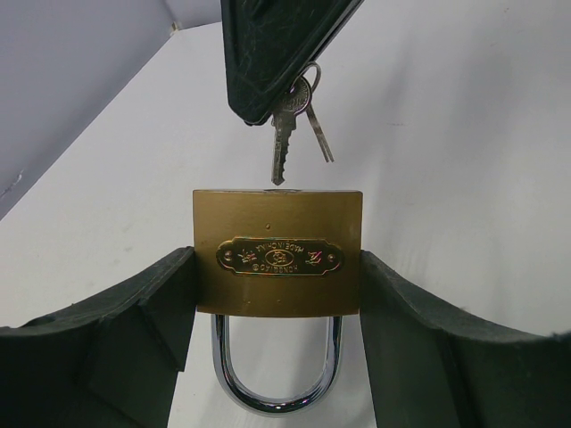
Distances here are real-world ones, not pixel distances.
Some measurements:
The point at column 260, row 88 and the point at column 543, row 242 are 7.9 inches apart.
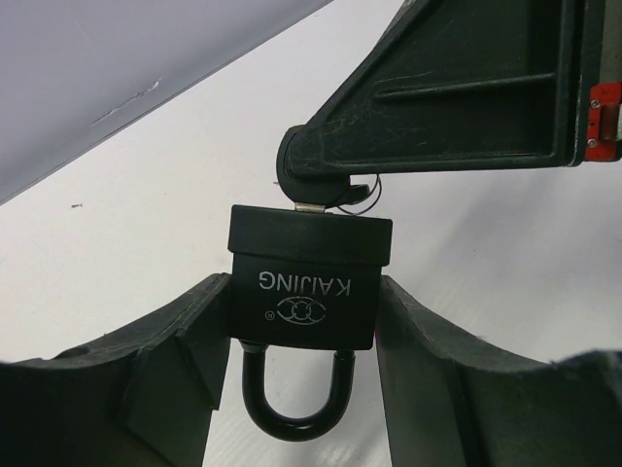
The point at column 239, row 209 and the point at column 261, row 227 are 0.4 inches apart.
